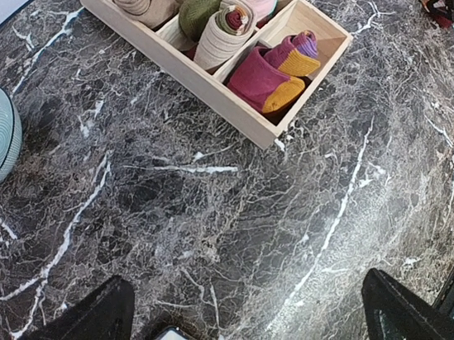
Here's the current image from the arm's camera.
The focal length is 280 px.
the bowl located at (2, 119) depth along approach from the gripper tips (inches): 5.4
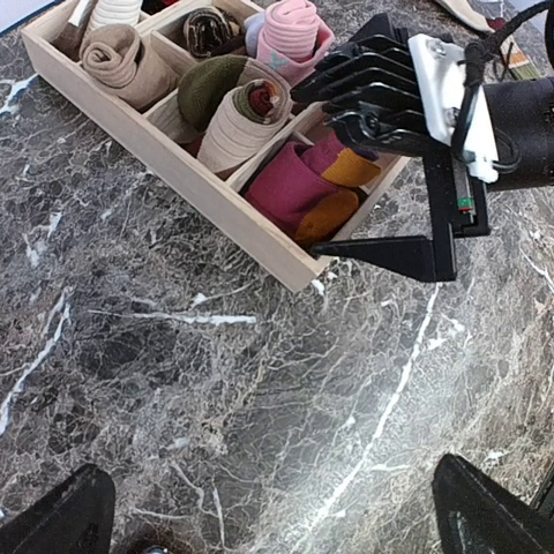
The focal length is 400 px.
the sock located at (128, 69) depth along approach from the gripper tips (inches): 7.6
